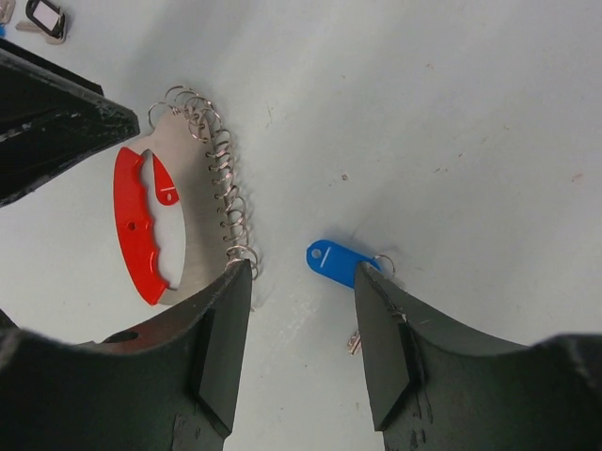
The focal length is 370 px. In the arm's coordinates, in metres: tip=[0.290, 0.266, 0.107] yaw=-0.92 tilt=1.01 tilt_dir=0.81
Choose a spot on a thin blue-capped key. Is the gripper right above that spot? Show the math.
Thin blue-capped key: at (331, 260)
Where the gripper would land: (336, 268)
Offset right in the image: about -0.003 m
Offset up in the image: about 0.005 m
Image right, in the arm's axes = (cos(yaw), sin(yaw)) = (cos(-0.92), sin(-0.92)) = (0.606, -0.796)
Image up, in the arm's axes = (-sin(yaw), cos(yaw)) = (0.796, 0.606)
Move = offset right * image right + offset up * image up = -0.003 * (0.606, -0.796) + 0.005 * (0.796, 0.606) = (0.002, 0.005) m
Target = tip + move = (0.290, 0.266) + (0.002, 0.005) = (0.292, 0.271) m
Distance to move = sqrt(0.002^2 + 0.005^2) = 0.005 m
Lined up (within 0.02 m)? 0.005 < 0.02, so yes
